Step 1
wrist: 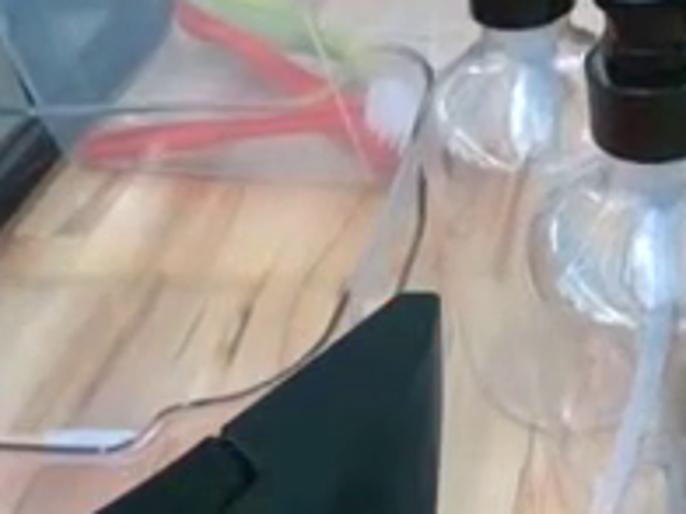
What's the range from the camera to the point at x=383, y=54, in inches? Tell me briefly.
17.9in.
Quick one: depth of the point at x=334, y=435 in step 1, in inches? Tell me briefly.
Its depth is about 3.0in.
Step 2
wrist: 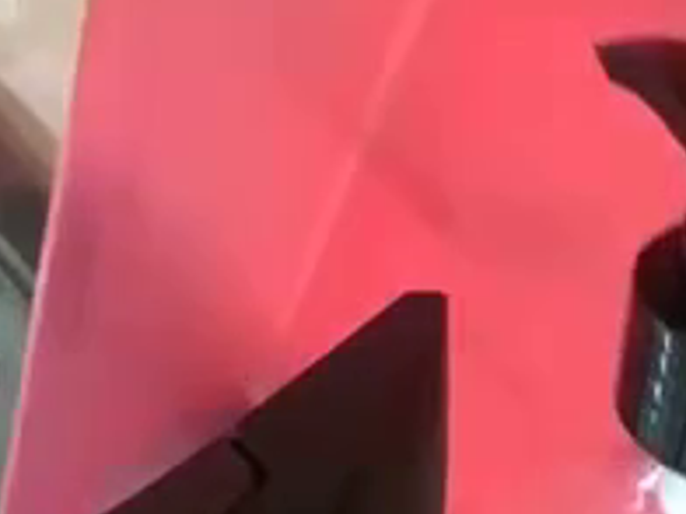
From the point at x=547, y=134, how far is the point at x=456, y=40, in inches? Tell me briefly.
It's about 0.9in.
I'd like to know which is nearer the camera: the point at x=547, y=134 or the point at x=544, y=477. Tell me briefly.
the point at x=547, y=134
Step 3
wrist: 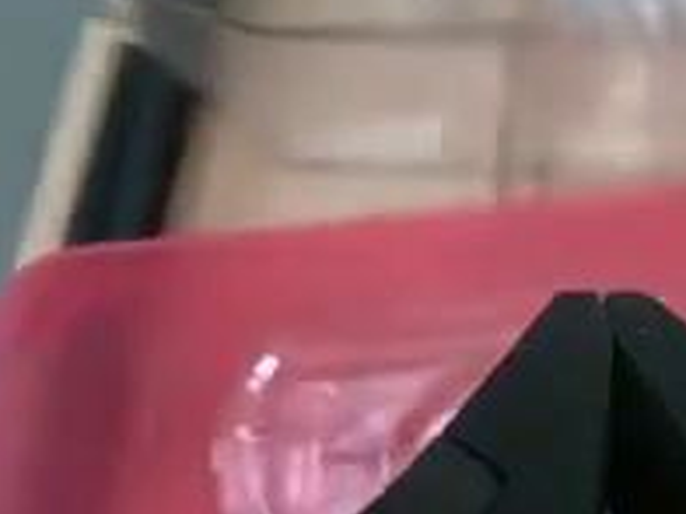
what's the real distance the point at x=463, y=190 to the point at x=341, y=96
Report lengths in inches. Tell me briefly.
About 2.0in, straight-line.
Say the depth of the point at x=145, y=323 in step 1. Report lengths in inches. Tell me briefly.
About 18.4in.
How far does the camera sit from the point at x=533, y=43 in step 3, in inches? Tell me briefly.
Looks like 12.6in.
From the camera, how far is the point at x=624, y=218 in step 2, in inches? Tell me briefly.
I'd say 7.2in.
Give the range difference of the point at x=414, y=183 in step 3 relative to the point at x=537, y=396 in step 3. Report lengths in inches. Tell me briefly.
It's 9.2in deeper.
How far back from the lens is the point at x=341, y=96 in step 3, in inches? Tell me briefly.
Somewhere near 13.1in.
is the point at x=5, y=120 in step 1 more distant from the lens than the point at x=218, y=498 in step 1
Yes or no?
yes
